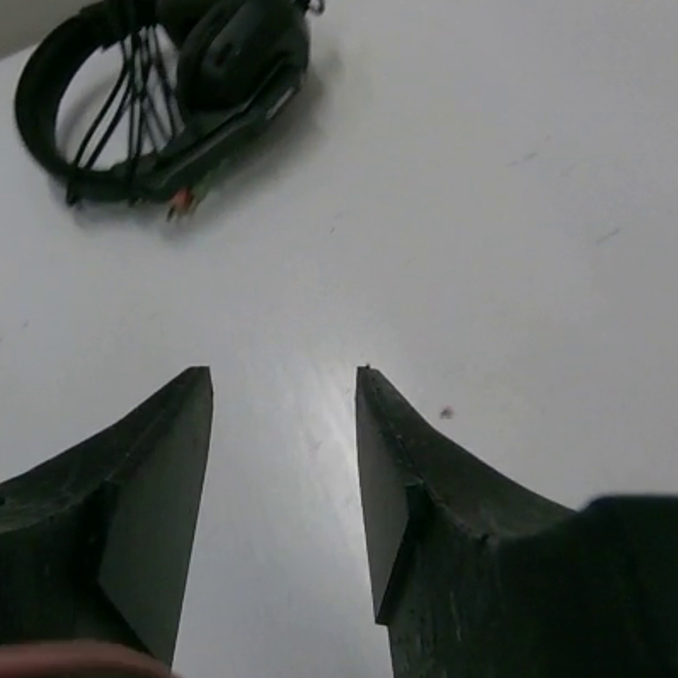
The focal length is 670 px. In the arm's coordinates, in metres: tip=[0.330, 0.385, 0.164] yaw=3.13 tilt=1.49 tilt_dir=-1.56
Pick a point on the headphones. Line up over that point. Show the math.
Headphones: pixel (235, 29)
Going straight down, the gripper lands at: (364, 555)
Error right in the picture ≈ -0.049 m
Error up in the picture ≈ 0.254 m
Picture right, in the arm's axes = (cos(yaw), sin(yaw)) = (cos(3.13), sin(3.13)) = (-1.000, 0.012)
Picture up, in the arm's axes = (-sin(yaw), cos(yaw)) = (-0.012, -1.000)
Move = error right × picture right + error up × picture up = -0.049 × (-1.000, 0.012) + 0.254 × (-0.012, -1.000) = (0.046, -0.255) m
Target = tip + move = (0.330, 0.385) + (0.046, -0.255) = (0.376, 0.130) m
Length of the move = √(0.046² + (-0.255)²) = 0.259 m
Lined up before moving (within 0.02 m)? 0.259 ≥ 0.02, so no
